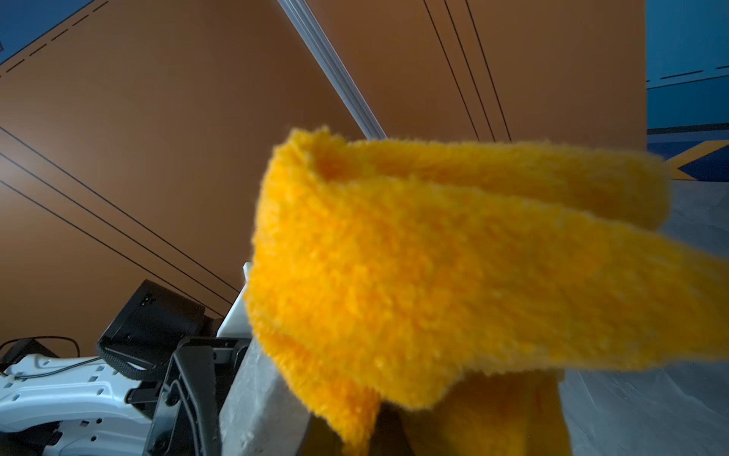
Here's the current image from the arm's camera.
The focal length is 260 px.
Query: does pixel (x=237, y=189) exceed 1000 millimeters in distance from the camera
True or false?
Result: False.
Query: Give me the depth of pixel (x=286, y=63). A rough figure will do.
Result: 691 millimeters.
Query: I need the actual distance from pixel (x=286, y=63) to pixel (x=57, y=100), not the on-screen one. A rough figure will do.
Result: 471 millimeters.
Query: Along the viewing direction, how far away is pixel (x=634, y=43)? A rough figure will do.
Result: 339 millimeters.
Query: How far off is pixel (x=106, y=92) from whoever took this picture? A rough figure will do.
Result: 522 millimeters.
